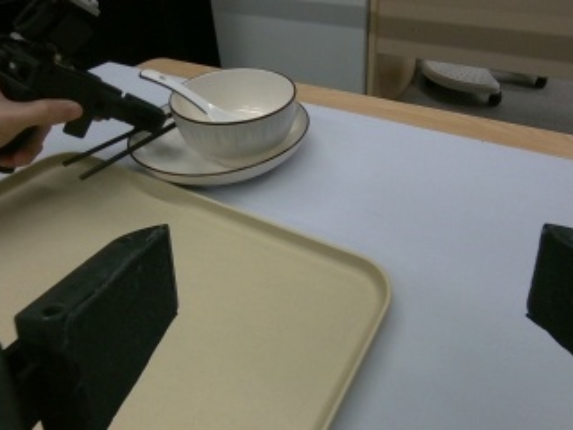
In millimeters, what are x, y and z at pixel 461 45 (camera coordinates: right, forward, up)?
(575, 1234, 557)

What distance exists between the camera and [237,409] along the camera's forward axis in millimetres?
210

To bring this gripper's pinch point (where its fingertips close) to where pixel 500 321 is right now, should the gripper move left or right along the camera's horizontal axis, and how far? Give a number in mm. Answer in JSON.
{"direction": "right", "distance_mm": 117}

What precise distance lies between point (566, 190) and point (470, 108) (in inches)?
59.74

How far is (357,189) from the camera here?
0.348 meters

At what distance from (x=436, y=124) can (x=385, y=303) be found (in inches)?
11.93

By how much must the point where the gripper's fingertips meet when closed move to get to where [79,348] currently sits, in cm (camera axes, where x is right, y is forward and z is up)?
(-4.9, -5.0, -1.2)

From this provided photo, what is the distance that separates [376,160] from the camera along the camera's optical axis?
0.381 m

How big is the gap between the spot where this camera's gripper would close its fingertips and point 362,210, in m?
0.221

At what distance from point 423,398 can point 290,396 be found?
72 millimetres

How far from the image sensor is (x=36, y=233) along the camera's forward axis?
0.336 m

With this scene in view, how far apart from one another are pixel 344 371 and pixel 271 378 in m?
0.042

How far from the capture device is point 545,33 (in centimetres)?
108.5

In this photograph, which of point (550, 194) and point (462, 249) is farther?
point (550, 194)

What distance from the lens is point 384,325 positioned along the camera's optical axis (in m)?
0.241

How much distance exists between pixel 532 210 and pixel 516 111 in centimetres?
152.5

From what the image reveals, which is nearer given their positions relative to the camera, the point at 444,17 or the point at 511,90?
the point at 444,17

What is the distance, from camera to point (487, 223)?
11.83 inches

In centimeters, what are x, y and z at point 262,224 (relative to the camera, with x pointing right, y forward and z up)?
(-1.8, 30.6, -0.8)

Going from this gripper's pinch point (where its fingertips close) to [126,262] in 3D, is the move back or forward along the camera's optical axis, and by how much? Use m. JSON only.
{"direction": "back", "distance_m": 0.038}

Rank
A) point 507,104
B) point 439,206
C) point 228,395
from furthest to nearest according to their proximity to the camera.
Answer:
point 507,104 > point 439,206 > point 228,395

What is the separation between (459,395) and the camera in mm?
204

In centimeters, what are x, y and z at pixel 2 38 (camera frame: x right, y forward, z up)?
(-20.6, 29.8, 12.9)

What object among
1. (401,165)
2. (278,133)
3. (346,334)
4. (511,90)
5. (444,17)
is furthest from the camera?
(511,90)

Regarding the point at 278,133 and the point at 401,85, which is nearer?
the point at 278,133

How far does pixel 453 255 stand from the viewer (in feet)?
0.916
